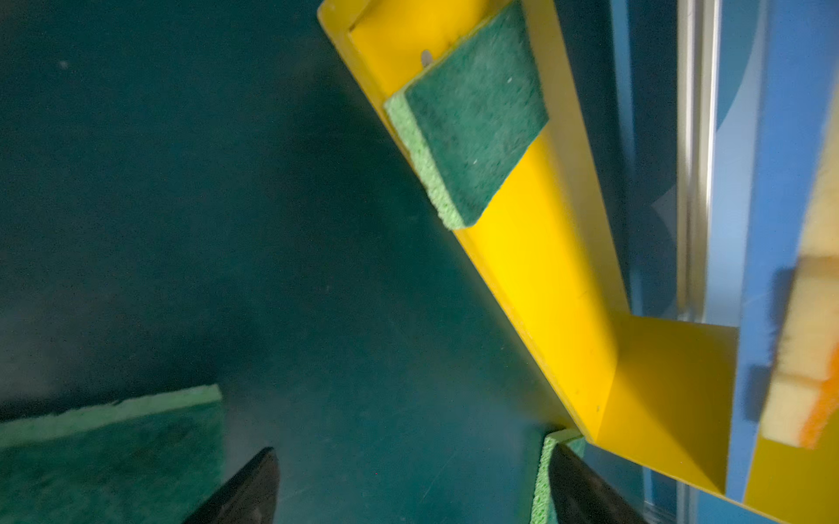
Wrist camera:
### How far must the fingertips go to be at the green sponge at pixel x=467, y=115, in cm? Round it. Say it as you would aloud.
Fifteen centimetres.

